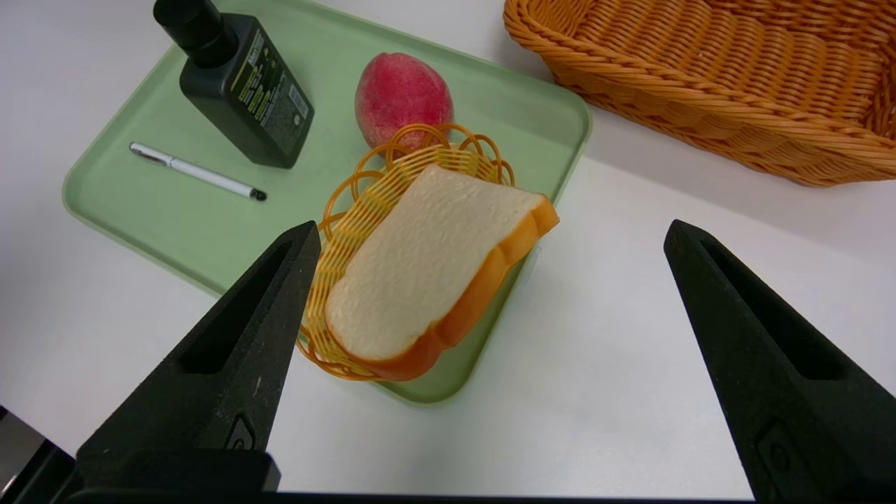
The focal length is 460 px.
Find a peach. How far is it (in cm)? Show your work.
Pixel: (402, 96)
Edge pixels: (355, 107), (442, 79)
Size in pixels = sqrt((442 - 355)**2 + (107 - 79)**2) = 91 px
Real size ~ 6.4 cm
Distance = focal length * real size / size in pixels = 460 * 6.4 / 91 = 32.4 cm
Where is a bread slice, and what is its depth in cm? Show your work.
Pixel: (465, 225)
Edge pixels: (356, 361), (499, 185)
Size in pixels = sqrt((499 - 356)**2 + (361 - 185)**2) = 227 px
Real size ~ 12.8 cm
Distance = focal length * real size / size in pixels = 460 * 12.8 / 227 = 25.9 cm
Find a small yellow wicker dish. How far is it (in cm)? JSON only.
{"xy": [471, 156], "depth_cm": 31.7}
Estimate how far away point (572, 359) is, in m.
0.306
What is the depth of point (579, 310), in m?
0.316
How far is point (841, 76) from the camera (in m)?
0.345
